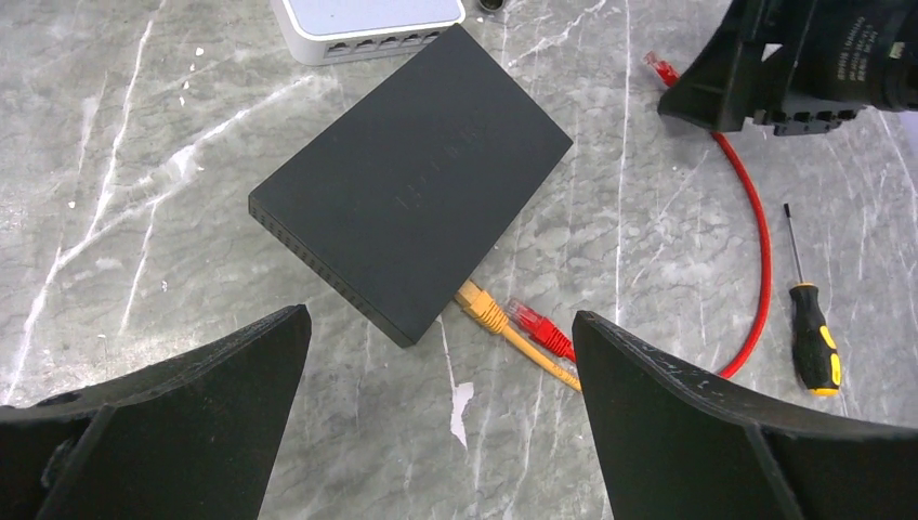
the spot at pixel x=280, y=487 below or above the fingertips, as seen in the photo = below
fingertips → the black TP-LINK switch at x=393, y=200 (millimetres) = 94
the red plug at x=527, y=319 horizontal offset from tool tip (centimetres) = 5 right
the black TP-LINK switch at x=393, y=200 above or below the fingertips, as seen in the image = above
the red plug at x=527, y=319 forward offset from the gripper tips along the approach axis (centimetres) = 6
